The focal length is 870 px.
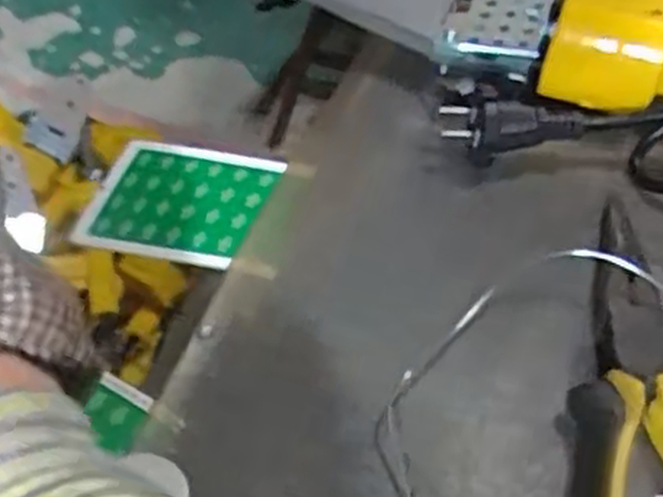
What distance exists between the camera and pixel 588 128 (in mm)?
360

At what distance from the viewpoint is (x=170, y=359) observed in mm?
330

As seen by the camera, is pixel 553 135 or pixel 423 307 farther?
pixel 553 135

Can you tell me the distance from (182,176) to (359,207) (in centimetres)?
8.3

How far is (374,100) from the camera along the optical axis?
39.8 centimetres

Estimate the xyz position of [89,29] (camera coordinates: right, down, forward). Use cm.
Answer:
(-50.1, -45.2, 178.0)

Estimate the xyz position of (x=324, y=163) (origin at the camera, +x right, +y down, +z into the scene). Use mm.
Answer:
(-3, -36, 371)

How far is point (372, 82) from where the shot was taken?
0.403 metres

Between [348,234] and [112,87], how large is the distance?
1408 millimetres

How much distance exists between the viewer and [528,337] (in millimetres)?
316

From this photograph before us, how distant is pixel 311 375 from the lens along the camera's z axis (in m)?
0.301

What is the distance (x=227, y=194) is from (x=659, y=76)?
0.185 m

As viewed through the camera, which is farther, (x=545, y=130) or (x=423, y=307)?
(x=545, y=130)

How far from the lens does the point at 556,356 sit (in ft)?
1.027

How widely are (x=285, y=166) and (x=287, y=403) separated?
115 mm

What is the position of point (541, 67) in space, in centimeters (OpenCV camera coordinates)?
(8.9, -7.7, 37.8)

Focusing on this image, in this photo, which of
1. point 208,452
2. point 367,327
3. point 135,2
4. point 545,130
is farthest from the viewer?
point 135,2

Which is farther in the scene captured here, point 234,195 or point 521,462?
point 234,195

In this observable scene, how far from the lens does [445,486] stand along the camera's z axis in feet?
0.923

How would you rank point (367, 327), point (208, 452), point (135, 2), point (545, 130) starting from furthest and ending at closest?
1. point (135, 2)
2. point (545, 130)
3. point (367, 327)
4. point (208, 452)

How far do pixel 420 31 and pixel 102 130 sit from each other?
894 mm

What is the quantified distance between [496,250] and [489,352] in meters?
0.045

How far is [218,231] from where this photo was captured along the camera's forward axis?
350 millimetres
